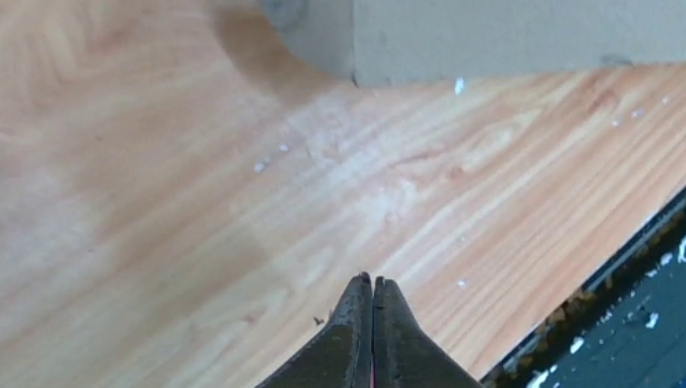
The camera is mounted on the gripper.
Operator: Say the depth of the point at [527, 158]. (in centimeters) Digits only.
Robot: 22.2
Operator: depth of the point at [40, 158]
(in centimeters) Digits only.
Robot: 16.8
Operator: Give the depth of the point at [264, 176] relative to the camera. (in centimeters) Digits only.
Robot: 18.9
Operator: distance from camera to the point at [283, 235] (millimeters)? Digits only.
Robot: 193
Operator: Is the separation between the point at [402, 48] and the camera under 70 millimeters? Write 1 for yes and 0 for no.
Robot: 0
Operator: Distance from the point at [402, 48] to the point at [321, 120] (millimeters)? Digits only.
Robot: 45
